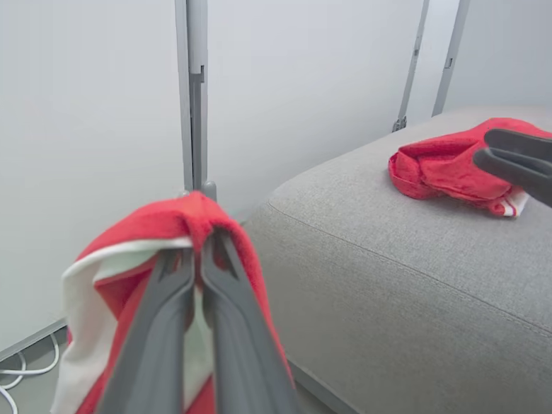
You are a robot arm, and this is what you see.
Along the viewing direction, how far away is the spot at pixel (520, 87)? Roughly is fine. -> 117 centimetres
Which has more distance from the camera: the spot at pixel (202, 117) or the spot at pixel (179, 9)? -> the spot at pixel (202, 117)
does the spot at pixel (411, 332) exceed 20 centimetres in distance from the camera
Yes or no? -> yes
